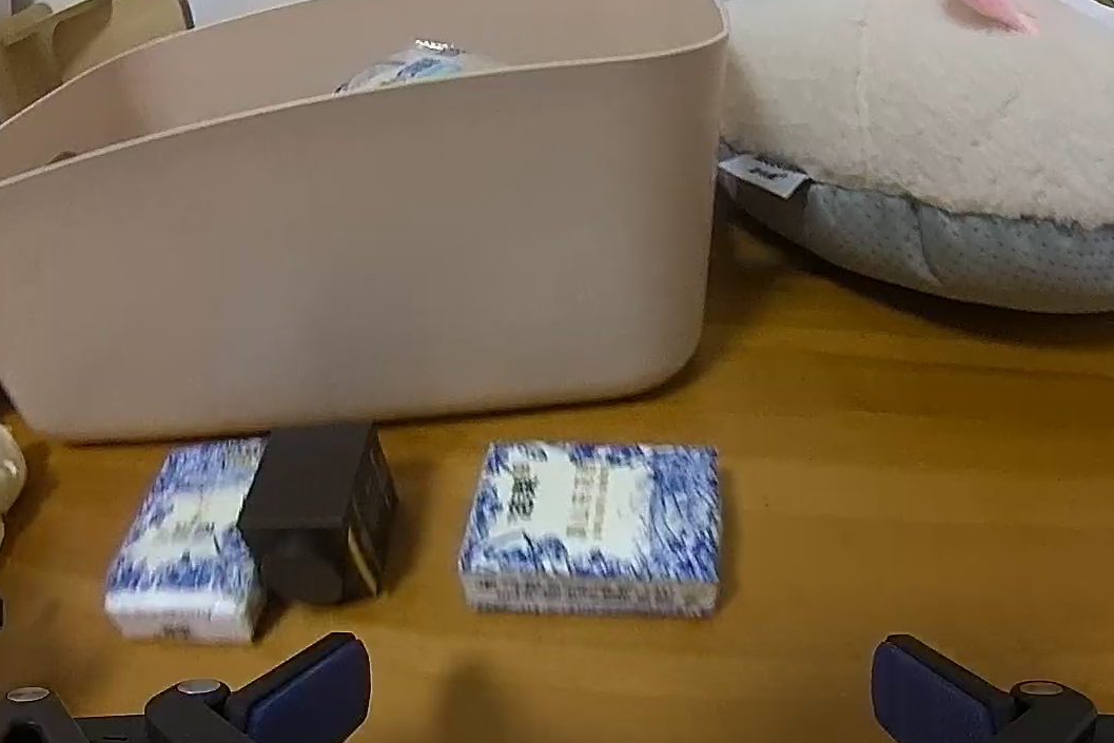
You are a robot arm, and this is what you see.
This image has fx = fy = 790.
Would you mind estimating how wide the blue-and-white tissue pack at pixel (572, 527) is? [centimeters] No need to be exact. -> 6 cm
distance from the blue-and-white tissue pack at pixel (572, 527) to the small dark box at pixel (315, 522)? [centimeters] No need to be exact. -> 7 cm
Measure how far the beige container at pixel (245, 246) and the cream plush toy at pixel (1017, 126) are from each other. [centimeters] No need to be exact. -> 23 cm
